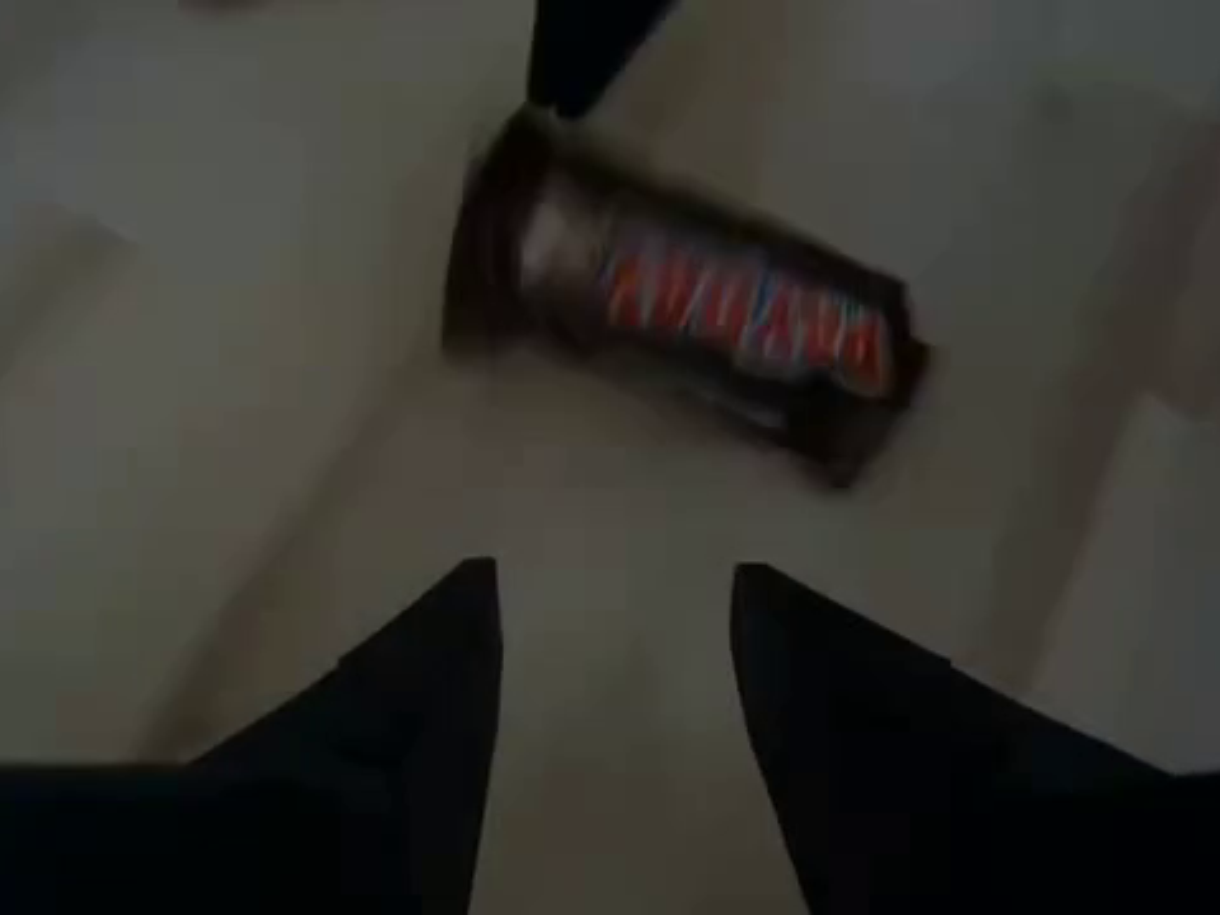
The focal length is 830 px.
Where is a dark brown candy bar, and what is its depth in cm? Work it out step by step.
Location: (603, 263)
Edges: (460, 217), (897, 415)
Apparent span = √((897 - 460)² + (415 - 217)²) = 480 px
True span ≈ 8.9 cm
Distance from the camera = focal length × true span / apparent span = 830 × 8.9 / 480 = 15.4 cm
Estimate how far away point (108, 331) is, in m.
0.173
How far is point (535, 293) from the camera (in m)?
0.143
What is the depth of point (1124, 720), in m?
0.151
